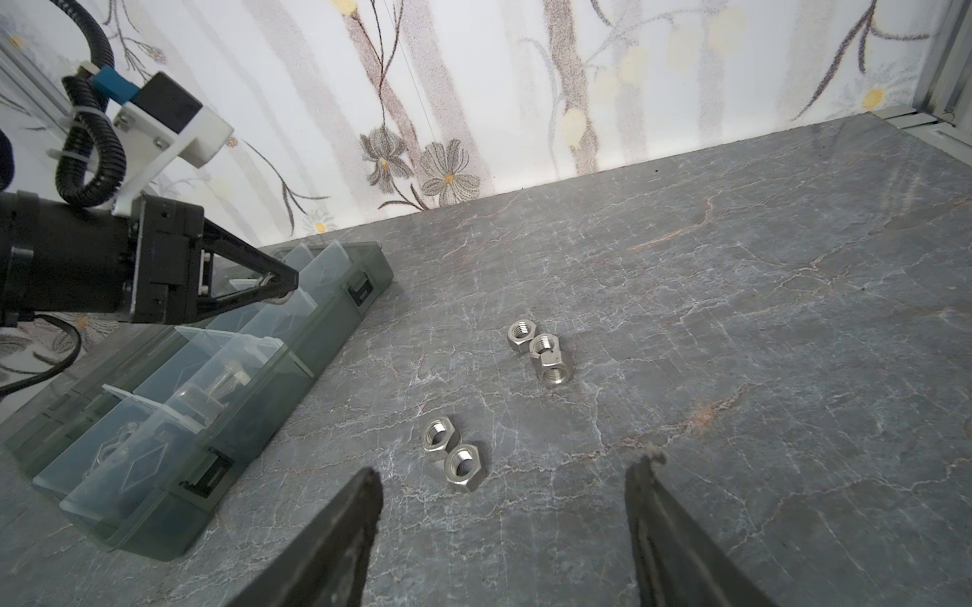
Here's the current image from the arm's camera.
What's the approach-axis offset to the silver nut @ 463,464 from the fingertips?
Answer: 0.099 meters.
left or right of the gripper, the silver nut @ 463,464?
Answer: Left.
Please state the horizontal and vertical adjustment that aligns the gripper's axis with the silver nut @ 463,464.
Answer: 0.022 meters left, then 0.114 meters down.
